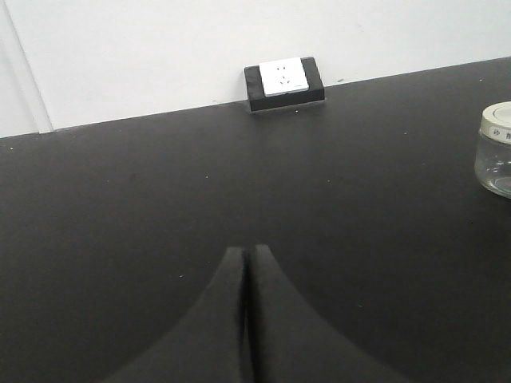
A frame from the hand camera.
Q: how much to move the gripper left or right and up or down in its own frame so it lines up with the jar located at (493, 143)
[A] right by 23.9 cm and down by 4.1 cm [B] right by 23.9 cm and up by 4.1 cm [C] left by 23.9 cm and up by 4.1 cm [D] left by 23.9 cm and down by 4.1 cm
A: A
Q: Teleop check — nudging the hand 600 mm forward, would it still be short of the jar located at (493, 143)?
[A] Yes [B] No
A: B
